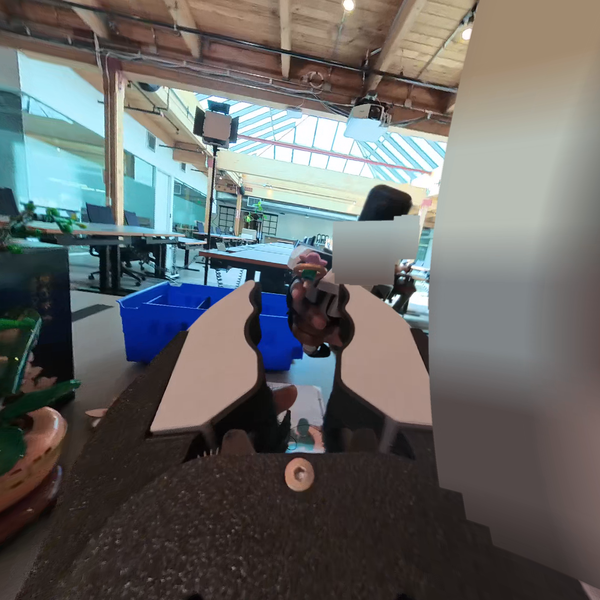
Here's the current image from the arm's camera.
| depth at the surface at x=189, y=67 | 3.42 m. |
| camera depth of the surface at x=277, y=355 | 0.44 m. |
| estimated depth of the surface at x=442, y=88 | 3.35 m. |
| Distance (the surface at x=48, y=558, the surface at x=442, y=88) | 4.79 m. |
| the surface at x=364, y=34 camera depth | 3.02 m. |
